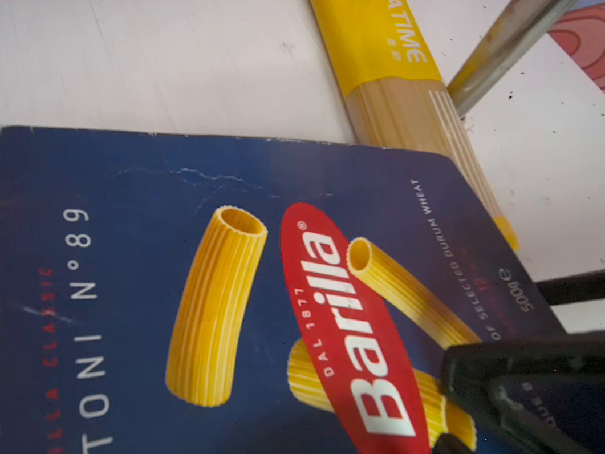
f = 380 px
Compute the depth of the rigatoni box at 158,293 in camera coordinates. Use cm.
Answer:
It's about 9.7 cm away.
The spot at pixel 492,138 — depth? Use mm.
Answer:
About 458 mm.
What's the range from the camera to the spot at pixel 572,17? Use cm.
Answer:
It's 64.3 cm away.
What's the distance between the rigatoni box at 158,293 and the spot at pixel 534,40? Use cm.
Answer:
~28.7 cm
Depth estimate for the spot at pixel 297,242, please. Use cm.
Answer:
It's roughly 13.3 cm from the lens.
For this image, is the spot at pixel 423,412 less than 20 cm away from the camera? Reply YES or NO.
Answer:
YES
